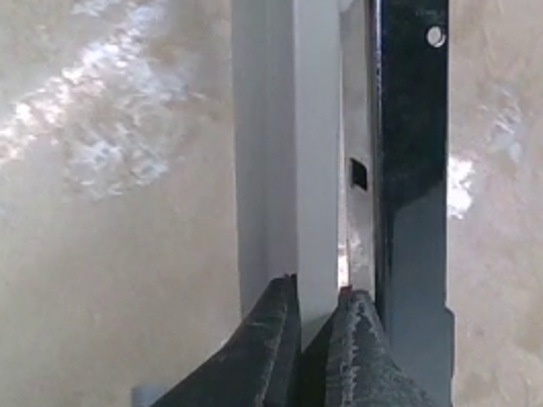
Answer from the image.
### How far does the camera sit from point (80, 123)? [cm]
Point (80, 123) sits about 21.6 centimeters away.

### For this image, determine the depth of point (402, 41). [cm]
Somewhere near 12.1 centimeters.

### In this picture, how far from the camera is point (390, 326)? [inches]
I'd estimate 5.3 inches.

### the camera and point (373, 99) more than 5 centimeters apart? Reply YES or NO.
YES

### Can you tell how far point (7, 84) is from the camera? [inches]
The depth is 8.4 inches.

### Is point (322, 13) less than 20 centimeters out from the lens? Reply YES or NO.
YES

